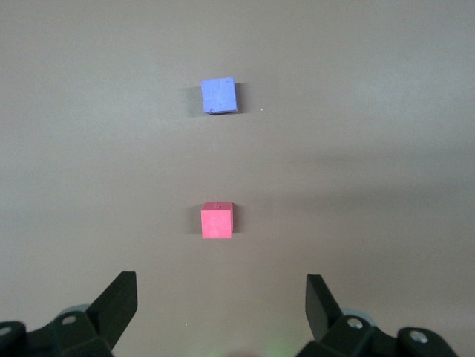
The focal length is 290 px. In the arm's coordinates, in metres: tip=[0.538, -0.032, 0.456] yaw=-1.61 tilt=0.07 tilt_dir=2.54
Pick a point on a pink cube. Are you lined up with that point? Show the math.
Pink cube: pixel (217, 213)
Where the gripper would land: (243, 179)
Offset right in the picture ≈ -0.052 m
Offset up in the picture ≈ -0.062 m
Picture right, in the arm's axes = (cos(yaw), sin(yaw)) = (cos(-1.61), sin(-1.61)) = (-0.039, -0.999)
Picture up, in the arm's axes = (-sin(yaw), cos(yaw)) = (0.999, -0.039)
Move = offset right × picture right + offset up × picture up = -0.052 × (-0.039, -0.999) + (-0.062) × (0.999, -0.039) = (-0.060, 0.054) m
Target = tip + move = (0.538, -0.032) + (-0.060, 0.054) = (0.478, 0.022) m
Distance to move = √((-0.060)² + 0.054²) = 0.081 m
Lined up (within 0.02 m)? 0.081 ≥ 0.02, so no
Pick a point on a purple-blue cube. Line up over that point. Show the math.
Purple-blue cube: pixel (218, 91)
Where the gripper would land: (243, 179)
Offset right in the picture ≈ -0.041 m
Offset up in the picture ≈ 0.174 m
Picture right, in the arm's axes = (cos(yaw), sin(yaw)) = (cos(-1.61), sin(-1.61)) = (-0.039, -0.999)
Picture up, in the arm's axes = (-sin(yaw), cos(yaw)) = (0.999, -0.039)
Move = offset right × picture right + offset up × picture up = -0.041 × (-0.039, -0.999) + 0.174 × (0.999, -0.039) = (0.175, 0.034) m
Target = tip + move = (0.538, -0.032) + (0.175, 0.034) = (0.713, 0.002) m
Distance to move = √(0.175² + 0.034²) = 0.178 m
Already lined up (within 0.02 m)? 0.178 ≥ 0.02, so no
